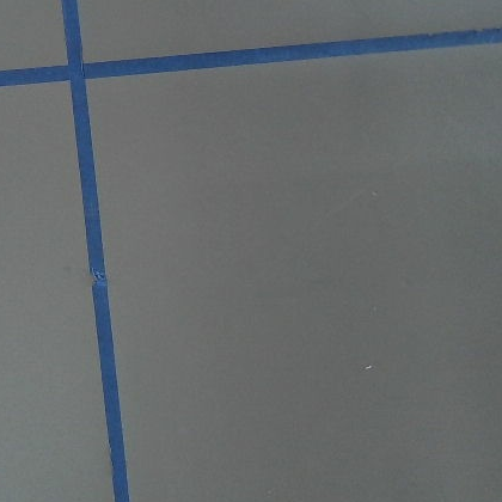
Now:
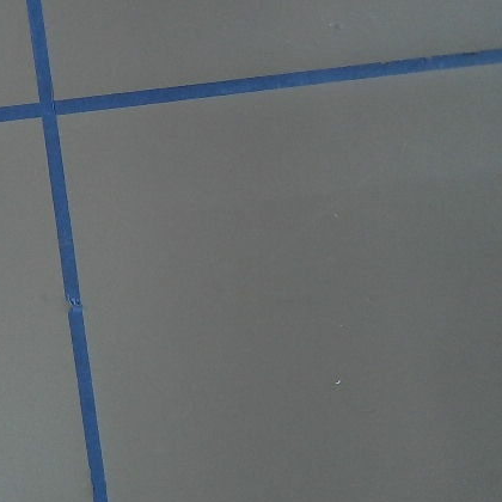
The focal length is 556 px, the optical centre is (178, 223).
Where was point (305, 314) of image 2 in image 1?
[337, 296]
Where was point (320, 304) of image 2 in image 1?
[354, 285]
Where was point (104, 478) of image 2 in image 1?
[124, 457]
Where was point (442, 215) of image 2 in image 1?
[485, 197]
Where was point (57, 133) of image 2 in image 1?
[86, 97]
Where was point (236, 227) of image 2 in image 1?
[269, 203]
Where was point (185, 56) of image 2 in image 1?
[223, 21]
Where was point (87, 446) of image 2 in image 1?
[108, 423]
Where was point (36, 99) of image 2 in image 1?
[64, 62]
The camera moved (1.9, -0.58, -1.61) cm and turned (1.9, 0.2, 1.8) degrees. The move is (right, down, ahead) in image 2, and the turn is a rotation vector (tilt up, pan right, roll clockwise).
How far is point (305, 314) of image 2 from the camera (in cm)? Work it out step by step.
In image 1: (337, 296)
Lens distortion: small
Without the rotation = (337, 296) rotated by (-1.9, -0.2, -1.8) degrees = (338, 310)
Disparity in x = 338 - 305 = 33 px
Pixels from centre = 338 - 178 = 160 px
Depth = (focal length * move right - pixels from centre * move ahead) / disparity = (556 * 1.9 - 160 * (-1.61)) / 33 = (1056.4 - (-257.6)) / 33 = 1314 / 33 = 39.8 cm
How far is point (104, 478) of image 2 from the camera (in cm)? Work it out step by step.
In image 1: (124, 457)
Lens distortion: small
Without the rotation = (124, 457) rotated by (-1.9, -0.2, -1.8) degrees = (129, 481)
Disparity in x = 129 - 104 = 25 px
Pixels from centre = 129 - 178 = -49 px
Depth = (focal length * move right - pixels from centre * move ahead) / disparity = (556 * 1.9 - (-49) * (-1.61)) / 25 = (1056.4 - 78.89) / 25 = 977.51 / 25 = 39.1 cm
